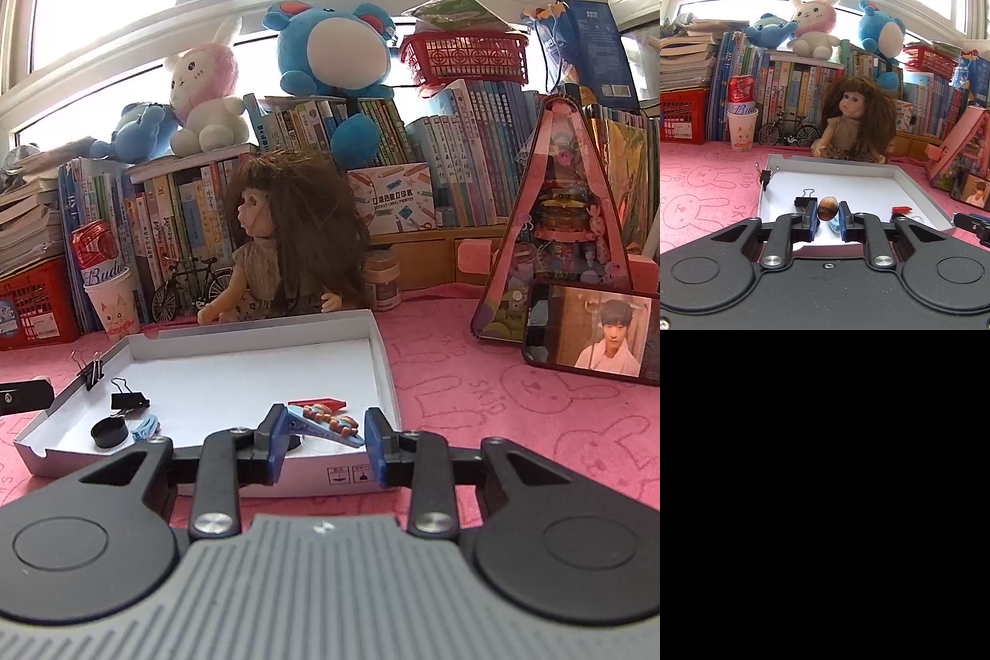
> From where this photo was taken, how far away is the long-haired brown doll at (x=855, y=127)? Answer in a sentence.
The depth is 45.0cm.
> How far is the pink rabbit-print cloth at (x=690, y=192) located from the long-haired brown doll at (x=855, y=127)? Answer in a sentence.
My estimate is 38.2cm.
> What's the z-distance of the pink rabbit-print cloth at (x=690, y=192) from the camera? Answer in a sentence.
It's 25.5cm away.
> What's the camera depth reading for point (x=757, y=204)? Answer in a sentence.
That's 27.6cm.
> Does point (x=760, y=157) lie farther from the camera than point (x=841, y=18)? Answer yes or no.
no
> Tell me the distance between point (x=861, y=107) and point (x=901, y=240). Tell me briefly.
38.3cm
